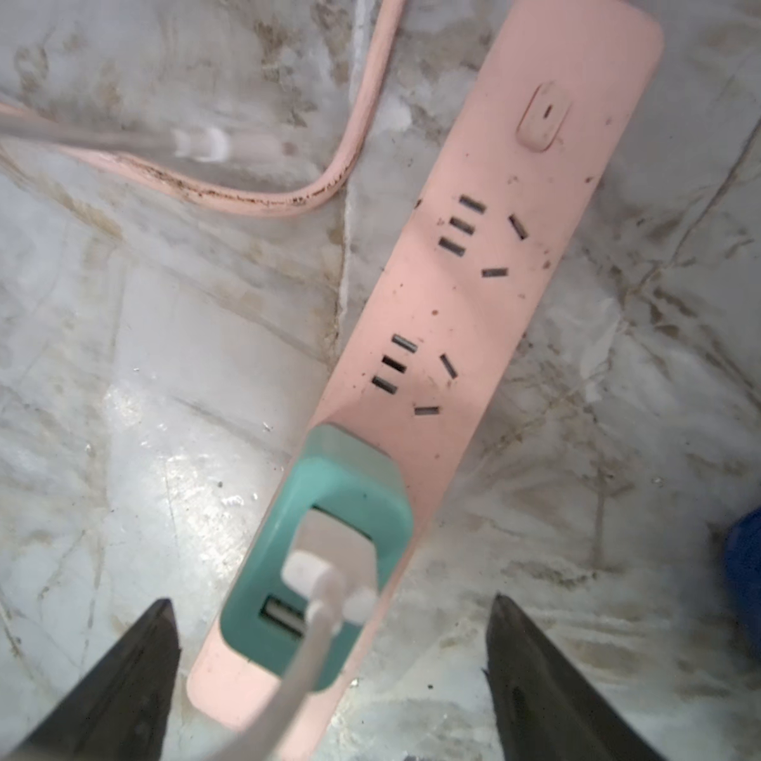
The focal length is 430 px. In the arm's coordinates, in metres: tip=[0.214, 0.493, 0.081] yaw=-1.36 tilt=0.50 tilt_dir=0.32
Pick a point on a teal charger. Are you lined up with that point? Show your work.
Teal charger: pixel (347, 474)
Going straight down, the gripper lands at: (344, 535)
Error right in the image ≈ 0.003 m
Error up in the image ≈ 0.031 m
Image right, in the arm's axes = (cos(yaw), sin(yaw)) = (cos(-1.36), sin(-1.36)) = (0.209, -0.978)
Image up, in the arm's axes = (-sin(yaw), cos(yaw)) = (0.978, 0.209)
Move = error right · image right + error up · image up = 0.003 · (0.209, -0.978) + 0.031 · (0.978, 0.209) = (0.031, 0.004) m
New position = tip + move = (0.214, 0.493) + (0.031, 0.004) = (0.245, 0.497) m
Length of the move = √(0.031² + 0.004²) = 0.031 m
Lined up (within 0.02 m)? 0.031 ≥ 0.02, so no
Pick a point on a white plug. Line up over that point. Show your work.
White plug: pixel (314, 565)
Going straight down, the gripper lands at: (344, 535)
Error right in the image ≈ -0.003 m
Error up in the image ≈ 0.019 m, after correcting for the viewing angle (in raw pixels, the point is below the landing spot)
Image right, in the arm's axes = (cos(yaw), sin(yaw)) = (cos(-1.36), sin(-1.36)) = (0.209, -0.978)
Image up, in the arm's axes = (-sin(yaw), cos(yaw)) = (0.978, 0.209)
Move = error right · image right + error up · image up = -0.003 · (0.209, -0.978) + 0.019 · (0.978, 0.209) = (0.018, 0.007) m
New position = tip + move = (0.214, 0.493) + (0.018, 0.007) = (0.232, 0.500) m
Length of the move = √(0.018² + 0.007²) = 0.019 m
Lined up before the move (within 0.02 m)? 0.019 < 0.02, so yes
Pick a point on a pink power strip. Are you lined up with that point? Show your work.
Pink power strip: pixel (491, 264)
Going straight down, the gripper lands at: (344, 535)
Error right in the image ≈ 0.042 m
Error up in the image ≈ 0.082 m
Image right, in the arm's axes = (cos(yaw), sin(yaw)) = (cos(-1.36), sin(-1.36)) = (0.209, -0.978)
Image up, in the arm's axes = (-sin(yaw), cos(yaw)) = (0.978, 0.209)
Move = error right · image right + error up · image up = 0.042 · (0.209, -0.978) + 0.082 · (0.978, 0.209) = (0.089, -0.024) m
New position = tip + move = (0.214, 0.493) + (0.089, -0.024) = (0.303, 0.469) m
Length of the move = √(0.089² + (-0.024)²) = 0.092 m
Lined up (within 0.02 m)? 0.092 ≥ 0.02, so no
